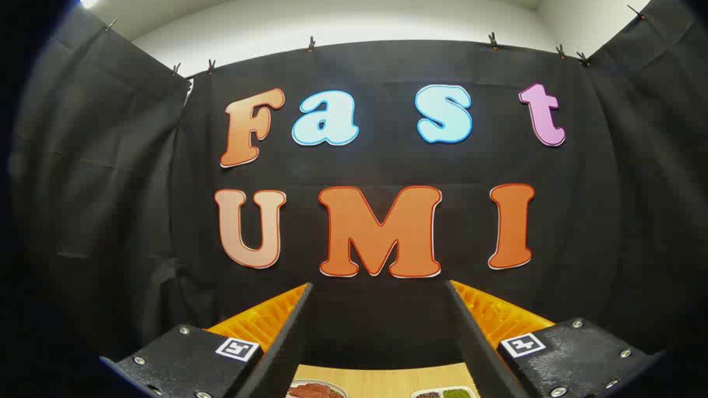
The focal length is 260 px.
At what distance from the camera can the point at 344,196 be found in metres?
0.748

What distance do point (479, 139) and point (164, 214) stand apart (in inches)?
47.56

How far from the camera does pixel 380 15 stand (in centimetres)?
104.0

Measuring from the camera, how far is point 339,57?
2.685 feet

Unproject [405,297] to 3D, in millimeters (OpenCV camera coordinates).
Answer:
(146, 338, 698)

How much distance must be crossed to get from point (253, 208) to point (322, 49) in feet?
2.415

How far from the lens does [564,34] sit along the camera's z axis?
876 millimetres

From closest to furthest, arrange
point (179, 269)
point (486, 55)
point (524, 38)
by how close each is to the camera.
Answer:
point (486, 55)
point (179, 269)
point (524, 38)

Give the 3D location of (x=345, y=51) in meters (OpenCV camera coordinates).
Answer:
(-0.049, -0.637, 0.819)

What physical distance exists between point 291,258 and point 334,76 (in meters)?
0.725

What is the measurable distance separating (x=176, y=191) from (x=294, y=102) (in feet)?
2.059

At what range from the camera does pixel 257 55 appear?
106.2 centimetres

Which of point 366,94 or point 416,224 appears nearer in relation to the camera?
point 416,224

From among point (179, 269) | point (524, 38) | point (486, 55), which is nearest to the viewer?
point (486, 55)

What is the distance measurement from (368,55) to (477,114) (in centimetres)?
46.7

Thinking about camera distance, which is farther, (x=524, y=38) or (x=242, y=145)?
(x=524, y=38)

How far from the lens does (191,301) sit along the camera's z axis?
823mm

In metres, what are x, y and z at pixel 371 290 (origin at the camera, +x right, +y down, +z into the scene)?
(0.047, 0.314, 0.719)

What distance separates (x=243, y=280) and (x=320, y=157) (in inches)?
22.58

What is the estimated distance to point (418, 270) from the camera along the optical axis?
0.694 meters

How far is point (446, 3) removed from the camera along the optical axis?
101.1 cm

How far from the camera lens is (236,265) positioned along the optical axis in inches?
32.71

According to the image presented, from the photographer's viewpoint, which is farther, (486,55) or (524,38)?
(524,38)
